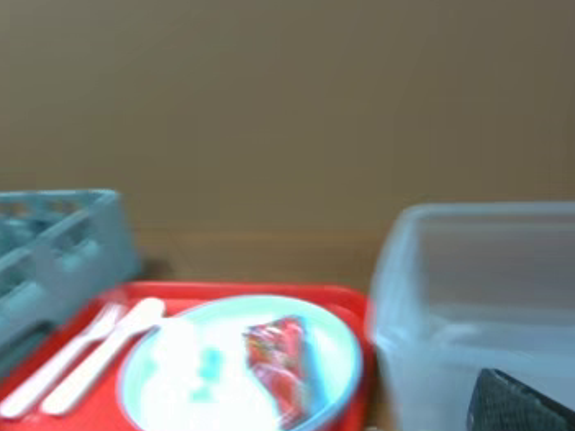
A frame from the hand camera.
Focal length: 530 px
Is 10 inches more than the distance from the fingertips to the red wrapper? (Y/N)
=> N
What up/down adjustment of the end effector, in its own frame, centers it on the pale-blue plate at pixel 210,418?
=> down: 9.2 inches
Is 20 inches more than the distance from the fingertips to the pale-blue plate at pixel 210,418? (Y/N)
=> Y
